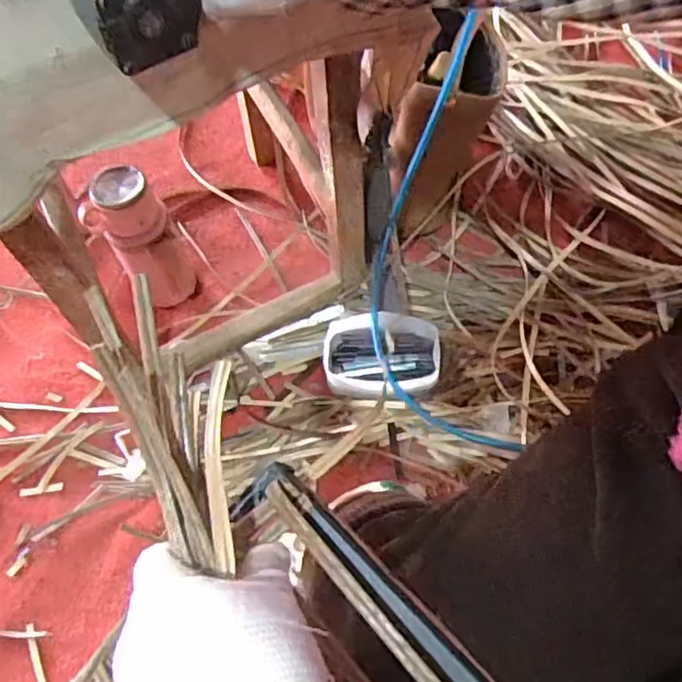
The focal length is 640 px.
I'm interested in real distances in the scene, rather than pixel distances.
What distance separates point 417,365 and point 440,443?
102 millimetres

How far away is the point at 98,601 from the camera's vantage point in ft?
2.375

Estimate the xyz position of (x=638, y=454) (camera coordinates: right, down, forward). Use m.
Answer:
(0.158, 0.060, 0.341)

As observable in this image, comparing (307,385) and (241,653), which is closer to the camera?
(241,653)

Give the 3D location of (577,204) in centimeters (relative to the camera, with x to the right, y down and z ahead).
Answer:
(34.2, -19.7, 92.8)

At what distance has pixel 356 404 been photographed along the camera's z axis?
80.3cm

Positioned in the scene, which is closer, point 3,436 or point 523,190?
point 3,436

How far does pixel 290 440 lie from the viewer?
30.84 inches

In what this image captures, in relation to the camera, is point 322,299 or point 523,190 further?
point 523,190

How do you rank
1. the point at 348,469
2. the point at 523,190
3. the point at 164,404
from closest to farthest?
the point at 164,404 → the point at 348,469 → the point at 523,190

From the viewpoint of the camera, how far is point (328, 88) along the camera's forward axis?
1.856 ft

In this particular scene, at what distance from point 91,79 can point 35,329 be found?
546 millimetres

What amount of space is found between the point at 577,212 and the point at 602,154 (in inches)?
3.35

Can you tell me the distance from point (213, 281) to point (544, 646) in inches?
28.13

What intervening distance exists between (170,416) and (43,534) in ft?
1.852

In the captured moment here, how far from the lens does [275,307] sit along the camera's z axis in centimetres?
82.9

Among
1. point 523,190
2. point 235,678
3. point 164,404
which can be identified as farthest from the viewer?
point 523,190

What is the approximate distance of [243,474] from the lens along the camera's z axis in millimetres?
788

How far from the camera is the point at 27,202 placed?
1.566 ft

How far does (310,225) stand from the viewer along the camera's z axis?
94.9cm

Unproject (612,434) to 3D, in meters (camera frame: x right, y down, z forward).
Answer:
(0.150, 0.052, 0.356)

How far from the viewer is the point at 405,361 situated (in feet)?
2.674

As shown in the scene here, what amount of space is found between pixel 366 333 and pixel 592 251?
1.069ft
